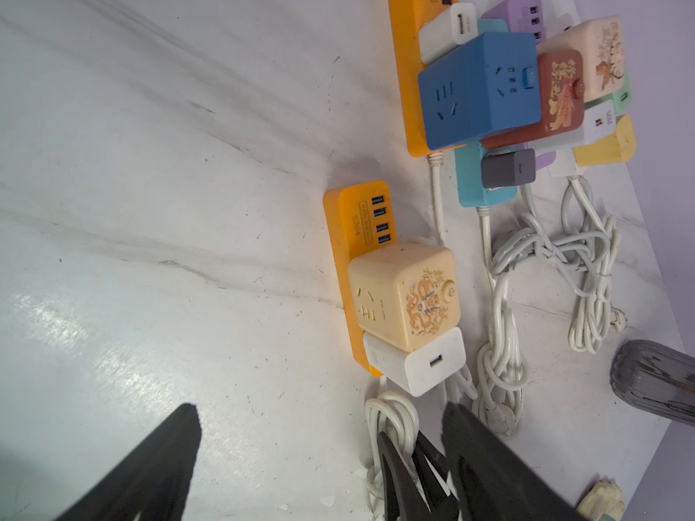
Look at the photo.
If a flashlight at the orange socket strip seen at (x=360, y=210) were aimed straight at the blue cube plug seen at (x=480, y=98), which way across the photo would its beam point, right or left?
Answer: right
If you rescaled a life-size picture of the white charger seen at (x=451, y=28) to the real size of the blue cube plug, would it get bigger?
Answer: yes
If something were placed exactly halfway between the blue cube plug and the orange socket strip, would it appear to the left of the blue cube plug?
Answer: yes
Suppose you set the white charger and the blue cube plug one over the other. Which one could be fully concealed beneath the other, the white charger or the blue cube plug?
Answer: the white charger
